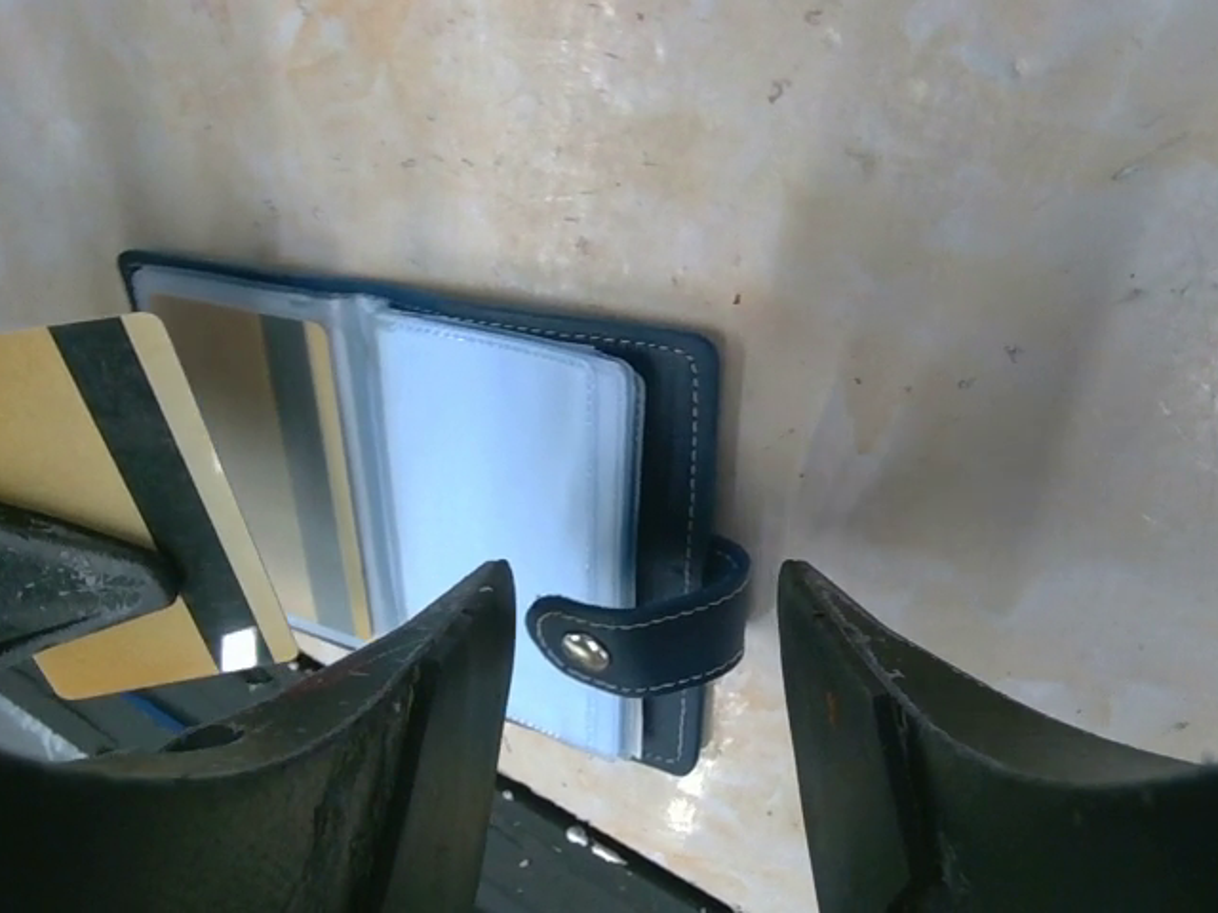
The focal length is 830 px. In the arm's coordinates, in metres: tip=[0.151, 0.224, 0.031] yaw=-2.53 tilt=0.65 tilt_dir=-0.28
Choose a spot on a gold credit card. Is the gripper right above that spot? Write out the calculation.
Gold credit card: at (42, 419)
Where the gripper would land: (672, 549)
Error right in the picture ≈ -0.114 m
Error up in the picture ≈ 0.022 m
Picture right, in the arm's axes = (cos(yaw), sin(yaw)) = (cos(-2.53), sin(-2.53)) = (-0.819, -0.574)
Picture up, in the arm's axes = (-sin(yaw), cos(yaw)) = (0.574, -0.819)
Move = error right × picture right + error up × picture up = -0.114 × (-0.819, -0.574) + 0.022 × (0.574, -0.819) = (0.106, 0.047) m
New position = tip + move = (0.151, 0.224) + (0.106, 0.047) = (0.257, 0.271) m
Length of the move = √(0.106² + 0.047²) = 0.116 m
Lined up (within 0.02 m)? 0.116 ≥ 0.02, so no
